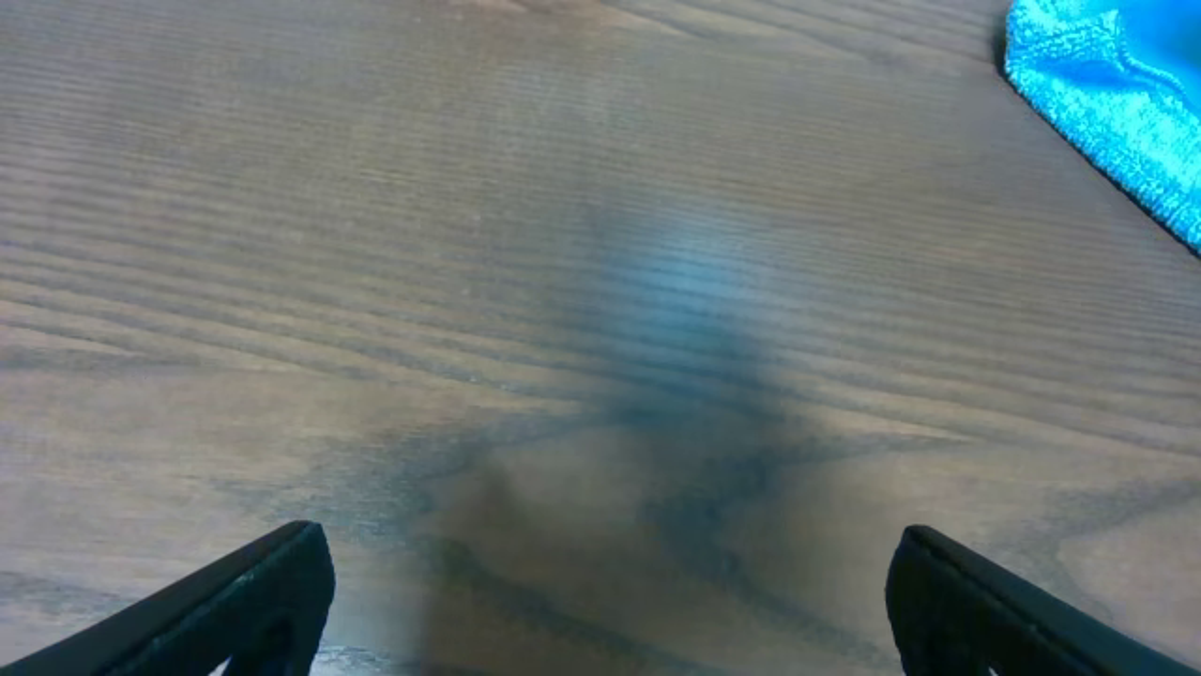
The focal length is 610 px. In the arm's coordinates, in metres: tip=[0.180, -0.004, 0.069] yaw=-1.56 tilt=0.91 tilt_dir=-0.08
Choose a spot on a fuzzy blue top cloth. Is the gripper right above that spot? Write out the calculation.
Fuzzy blue top cloth: pixel (1102, 55)
Going straight down, the gripper lands at: (566, 589)
Offset right in the image ≈ 0.244 m
Offset up in the image ≈ 0.235 m
Image right, in the arm's axes = (cos(yaw), sin(yaw)) = (cos(-1.56), sin(-1.56)) = (0.011, -1.000)
Image up, in the arm's axes = (-sin(yaw), cos(yaw)) = (1.000, 0.011)
Move = offset right × image right + offset up × image up = 0.244 × (0.011, -1.000) + 0.235 × (1.000, 0.011) = (0.238, -0.241) m
New position = tip + move = (0.180, -0.004) + (0.238, -0.241) = (0.418, -0.245) m
Distance to move = √(0.238² + (-0.241)²) = 0.339 m
Lined up (within 0.02 m)? 0.339 ≥ 0.02, so no
